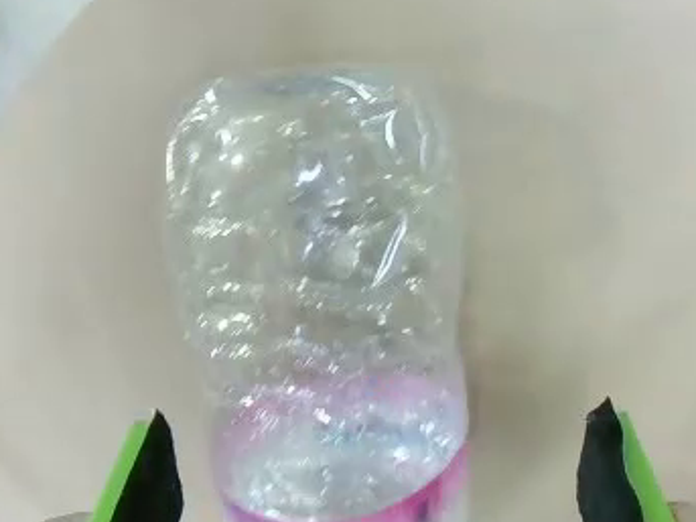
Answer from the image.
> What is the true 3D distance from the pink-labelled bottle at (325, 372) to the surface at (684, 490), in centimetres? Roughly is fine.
12 cm
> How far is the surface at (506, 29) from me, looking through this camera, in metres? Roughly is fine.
0.15 m
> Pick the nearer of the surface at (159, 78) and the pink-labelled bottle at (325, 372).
the pink-labelled bottle at (325, 372)
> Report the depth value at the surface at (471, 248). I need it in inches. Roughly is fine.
7 in
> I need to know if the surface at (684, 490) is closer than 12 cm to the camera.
nope
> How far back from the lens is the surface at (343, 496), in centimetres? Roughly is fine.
13 cm
